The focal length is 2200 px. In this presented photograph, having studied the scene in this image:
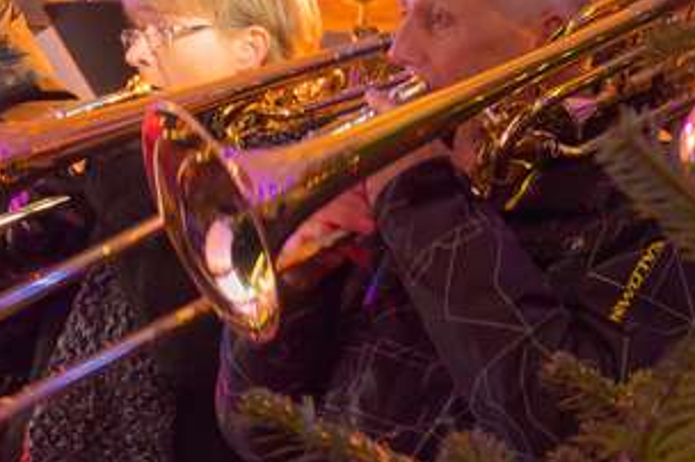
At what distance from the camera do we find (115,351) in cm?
264

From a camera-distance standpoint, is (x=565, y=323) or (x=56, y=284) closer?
(x=565, y=323)

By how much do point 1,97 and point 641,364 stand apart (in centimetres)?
148

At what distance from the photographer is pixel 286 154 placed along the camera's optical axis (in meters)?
1.96

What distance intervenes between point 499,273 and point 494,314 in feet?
0.14

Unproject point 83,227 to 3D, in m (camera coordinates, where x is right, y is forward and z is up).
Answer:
(-0.38, 3.12, 0.00)

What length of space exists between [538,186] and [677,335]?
0.22 meters

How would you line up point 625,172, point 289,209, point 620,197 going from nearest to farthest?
1. point 625,172
2. point 289,209
3. point 620,197

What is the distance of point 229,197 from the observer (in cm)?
210

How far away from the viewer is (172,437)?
2.73 m

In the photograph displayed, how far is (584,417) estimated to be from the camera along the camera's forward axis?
5.31ft

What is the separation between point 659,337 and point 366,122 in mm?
406

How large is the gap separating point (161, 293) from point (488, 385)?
73cm

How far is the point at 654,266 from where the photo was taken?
7.23 ft

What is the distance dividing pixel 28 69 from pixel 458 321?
1.45m

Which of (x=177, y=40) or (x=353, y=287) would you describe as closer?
(x=353, y=287)

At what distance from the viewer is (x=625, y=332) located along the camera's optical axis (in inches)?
84.8

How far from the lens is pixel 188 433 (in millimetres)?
2736

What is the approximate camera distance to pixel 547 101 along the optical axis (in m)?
2.19

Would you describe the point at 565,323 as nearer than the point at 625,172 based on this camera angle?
No

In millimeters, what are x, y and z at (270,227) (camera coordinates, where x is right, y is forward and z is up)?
(-68, 1965, 3)

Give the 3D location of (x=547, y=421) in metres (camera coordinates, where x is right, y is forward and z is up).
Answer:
(0.19, 2.12, -0.18)

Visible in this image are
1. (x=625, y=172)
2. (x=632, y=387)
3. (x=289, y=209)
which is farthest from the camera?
(x=289, y=209)
